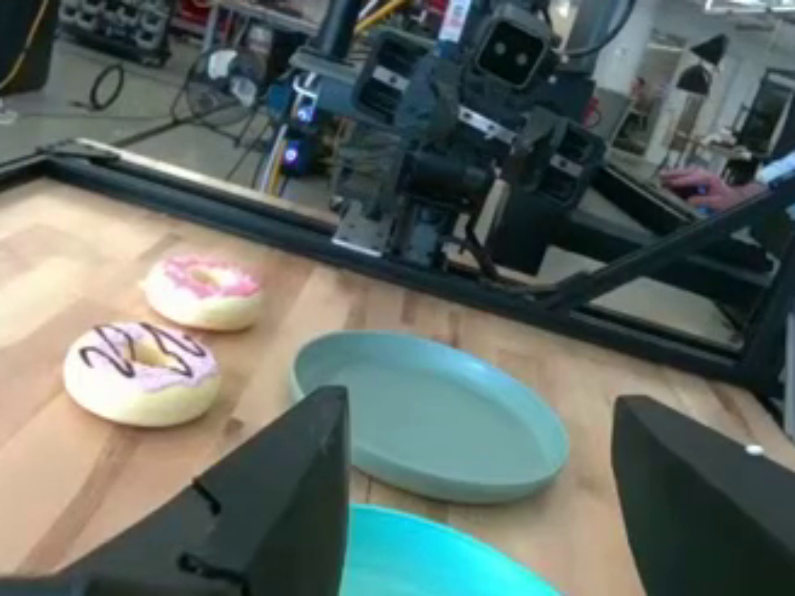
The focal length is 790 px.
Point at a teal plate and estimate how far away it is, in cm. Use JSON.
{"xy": [459, 439], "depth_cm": 49.6}
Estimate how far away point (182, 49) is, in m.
4.588
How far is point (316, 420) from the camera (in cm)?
9.4
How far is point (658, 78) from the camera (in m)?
3.992
